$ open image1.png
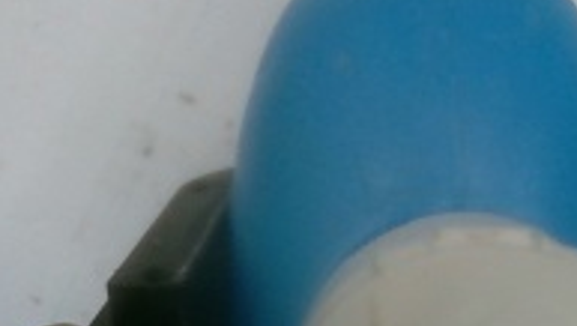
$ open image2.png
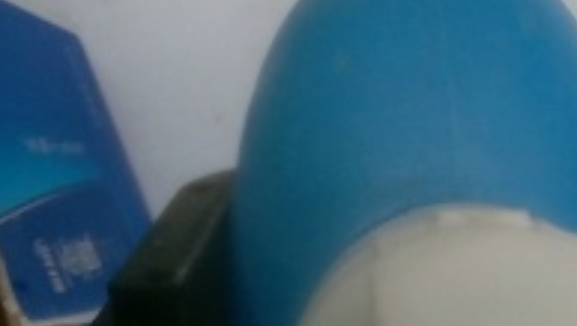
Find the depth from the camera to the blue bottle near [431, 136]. 7.6 cm
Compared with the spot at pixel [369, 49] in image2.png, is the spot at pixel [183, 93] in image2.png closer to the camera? No
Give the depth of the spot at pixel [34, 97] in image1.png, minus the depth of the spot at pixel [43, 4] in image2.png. -6.8 cm
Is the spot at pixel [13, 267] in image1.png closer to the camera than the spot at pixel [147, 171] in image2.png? Yes
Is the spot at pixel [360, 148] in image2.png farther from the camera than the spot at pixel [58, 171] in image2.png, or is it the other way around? The spot at pixel [58, 171] in image2.png
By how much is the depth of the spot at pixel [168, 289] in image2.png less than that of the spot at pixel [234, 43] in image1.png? 23.2 cm
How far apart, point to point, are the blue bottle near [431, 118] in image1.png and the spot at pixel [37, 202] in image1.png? 28.6 cm
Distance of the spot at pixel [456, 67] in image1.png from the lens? 8.2 cm
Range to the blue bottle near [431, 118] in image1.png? 7.9 cm
